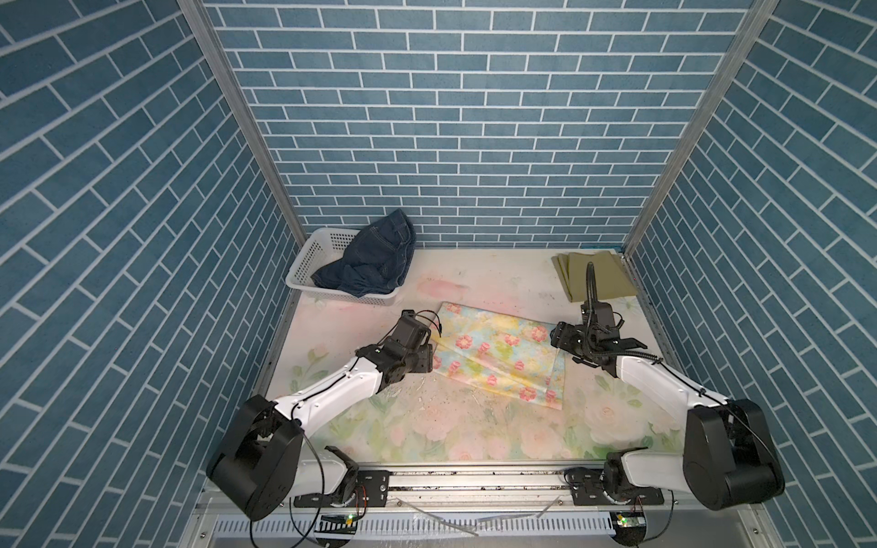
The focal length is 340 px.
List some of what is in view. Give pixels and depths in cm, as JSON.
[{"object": "blue denim skirt", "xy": [380, 256], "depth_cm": 116.5}]
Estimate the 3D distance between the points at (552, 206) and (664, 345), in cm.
56.4
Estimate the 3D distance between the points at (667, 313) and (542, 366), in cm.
46.6
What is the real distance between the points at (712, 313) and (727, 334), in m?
0.066
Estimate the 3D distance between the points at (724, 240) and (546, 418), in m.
0.625
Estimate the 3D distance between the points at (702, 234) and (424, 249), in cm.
87.5
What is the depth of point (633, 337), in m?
0.678
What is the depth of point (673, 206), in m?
1.034
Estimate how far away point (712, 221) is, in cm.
87.4
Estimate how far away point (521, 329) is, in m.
0.999
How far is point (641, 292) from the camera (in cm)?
119.0
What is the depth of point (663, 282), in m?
1.089
